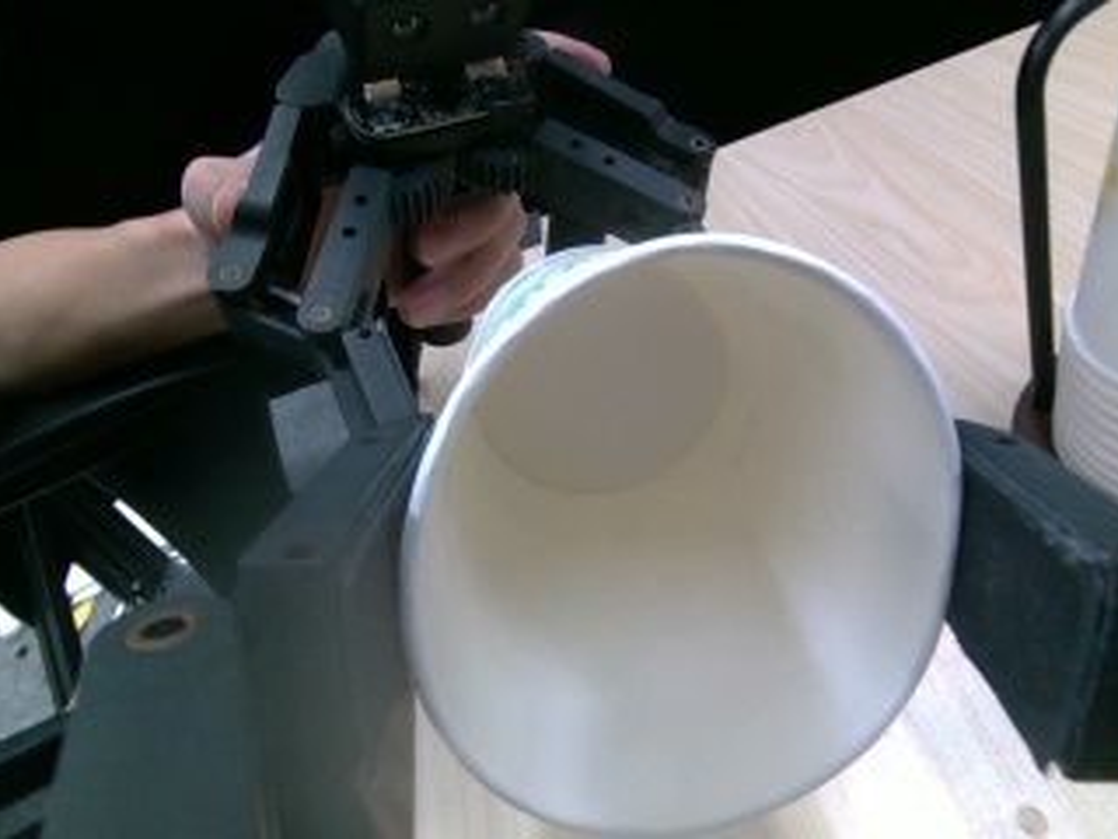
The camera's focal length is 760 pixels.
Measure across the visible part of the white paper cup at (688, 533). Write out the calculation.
Real size: about 6.1 cm
Edges: (407, 533), (955, 533)
Size in pixels = 955 - 407 = 548 px
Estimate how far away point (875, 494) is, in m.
0.098
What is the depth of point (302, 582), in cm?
6.5
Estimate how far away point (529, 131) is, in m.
0.200
